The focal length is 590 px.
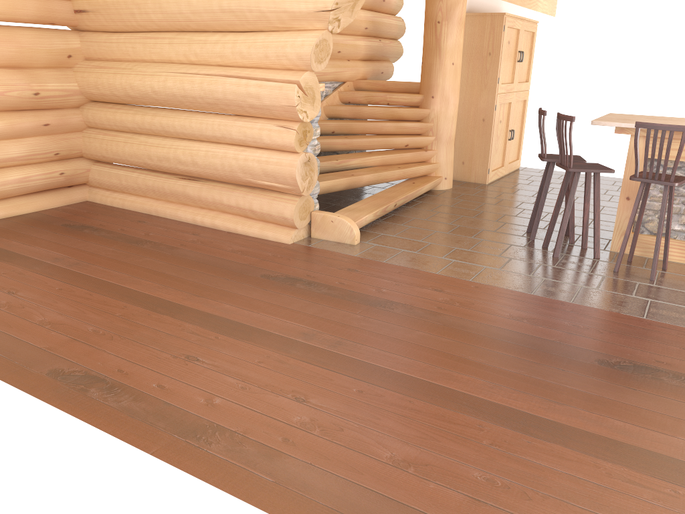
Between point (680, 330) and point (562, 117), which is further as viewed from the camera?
point (562, 117)

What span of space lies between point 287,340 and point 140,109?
13.0 feet

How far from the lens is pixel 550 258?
5630mm

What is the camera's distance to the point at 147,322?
405cm

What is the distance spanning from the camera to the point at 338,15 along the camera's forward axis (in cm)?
523

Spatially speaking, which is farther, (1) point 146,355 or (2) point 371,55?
(2) point 371,55

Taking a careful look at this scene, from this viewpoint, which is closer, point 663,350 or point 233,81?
point 663,350

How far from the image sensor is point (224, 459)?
8.88 ft

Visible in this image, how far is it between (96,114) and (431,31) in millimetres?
4384

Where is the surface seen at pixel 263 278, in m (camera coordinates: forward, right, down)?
(4.91, -0.65, 0.18)

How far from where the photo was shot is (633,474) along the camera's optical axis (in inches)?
106

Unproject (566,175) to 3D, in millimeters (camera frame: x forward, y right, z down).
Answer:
(5670, 2139, -777)

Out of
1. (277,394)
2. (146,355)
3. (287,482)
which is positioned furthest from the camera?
(146,355)

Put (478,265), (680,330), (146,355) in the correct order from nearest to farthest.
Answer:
(146,355) → (680,330) → (478,265)

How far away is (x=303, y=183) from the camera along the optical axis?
567 cm

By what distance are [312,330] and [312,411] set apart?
3.15 feet

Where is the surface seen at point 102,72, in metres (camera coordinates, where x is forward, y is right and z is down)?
(6.57, -2.66, -2.04)

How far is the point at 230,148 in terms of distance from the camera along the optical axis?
600 centimetres

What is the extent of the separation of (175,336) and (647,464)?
2.78 meters

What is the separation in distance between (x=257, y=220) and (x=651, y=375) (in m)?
3.88

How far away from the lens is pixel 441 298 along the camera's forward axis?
4.61 m

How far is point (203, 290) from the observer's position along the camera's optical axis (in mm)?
4626

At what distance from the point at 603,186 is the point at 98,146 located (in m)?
7.18
